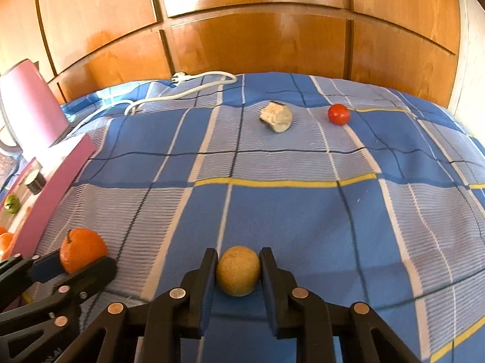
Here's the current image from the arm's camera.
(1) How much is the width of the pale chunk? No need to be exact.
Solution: 36 millimetres
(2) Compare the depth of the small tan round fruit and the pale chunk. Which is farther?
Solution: the pale chunk
